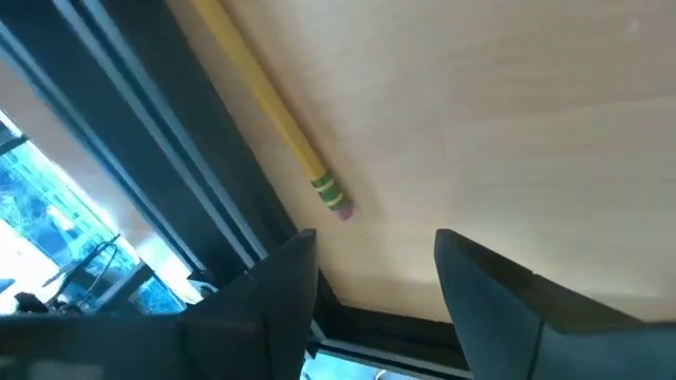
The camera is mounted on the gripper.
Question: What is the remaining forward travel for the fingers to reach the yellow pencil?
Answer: 1.3 cm along the approach axis.

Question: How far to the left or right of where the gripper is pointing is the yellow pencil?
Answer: It's 3.7 cm to the left.

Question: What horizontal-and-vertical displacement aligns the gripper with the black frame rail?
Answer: 8.4 cm to the left and 5.9 cm up in the gripper frame.

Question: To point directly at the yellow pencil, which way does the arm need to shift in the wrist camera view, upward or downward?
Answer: I'd say up.

